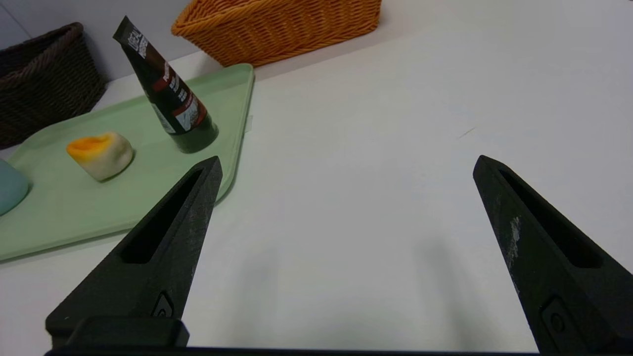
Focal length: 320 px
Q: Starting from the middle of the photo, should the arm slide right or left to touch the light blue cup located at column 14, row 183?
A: left
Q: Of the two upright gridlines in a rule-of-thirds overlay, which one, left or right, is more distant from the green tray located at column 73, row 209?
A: right
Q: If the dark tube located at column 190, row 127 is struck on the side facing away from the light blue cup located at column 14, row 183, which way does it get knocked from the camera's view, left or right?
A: left
